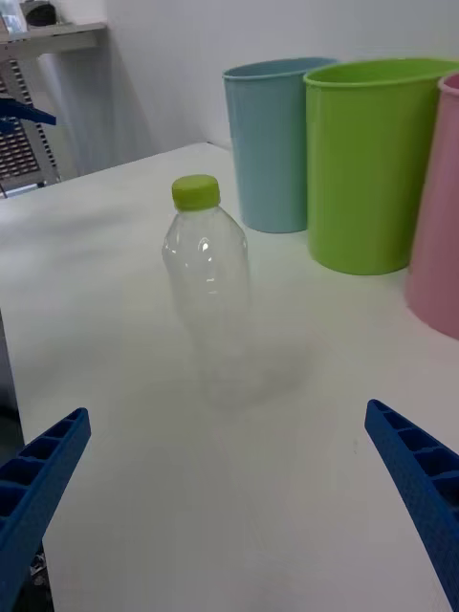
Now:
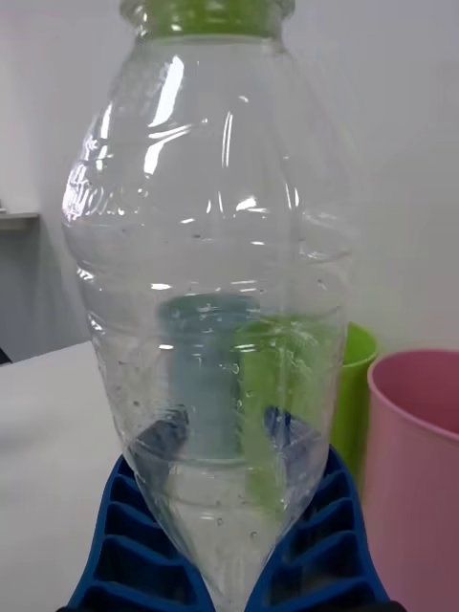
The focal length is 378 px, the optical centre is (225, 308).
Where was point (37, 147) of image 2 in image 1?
out of view
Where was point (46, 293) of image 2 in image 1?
[123, 120]
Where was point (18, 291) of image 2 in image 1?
[98, 124]
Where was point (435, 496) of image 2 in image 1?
out of view
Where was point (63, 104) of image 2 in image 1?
out of view
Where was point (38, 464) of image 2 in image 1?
[127, 233]
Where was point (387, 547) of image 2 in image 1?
[432, 261]
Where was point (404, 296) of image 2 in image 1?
out of view
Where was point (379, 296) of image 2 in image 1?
out of view
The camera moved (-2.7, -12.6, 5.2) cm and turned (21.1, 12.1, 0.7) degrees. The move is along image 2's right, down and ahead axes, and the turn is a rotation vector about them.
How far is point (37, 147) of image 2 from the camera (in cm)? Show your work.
Same point in image 1: out of view, so can't triangulate
Estimated depth ≈ 132.3 cm
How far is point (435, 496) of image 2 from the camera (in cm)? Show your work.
Same point in image 1: out of view, so can't triangulate
Estimated depth ≈ 29.4 cm
